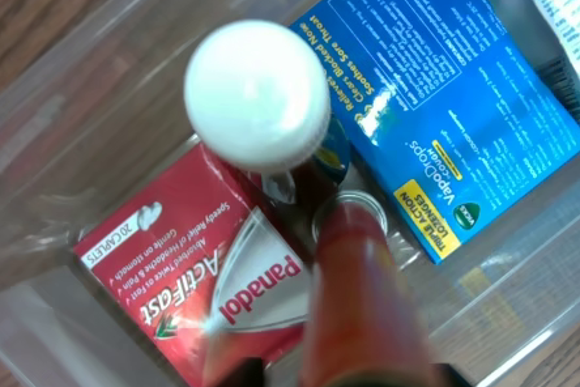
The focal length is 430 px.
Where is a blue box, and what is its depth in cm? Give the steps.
Pixel: (463, 131)
Edges: (357, 148), (508, 36)
Size in pixels = √((508 - 357)² + (148 - 36)²) = 188 px
True size ≈ 7.2 cm
Depth = focal length · true size / size in pixels = 430 · 7.2 / 188 = 16.5 cm
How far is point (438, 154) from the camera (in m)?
0.17
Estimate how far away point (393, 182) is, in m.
0.17
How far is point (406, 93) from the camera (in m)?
0.16
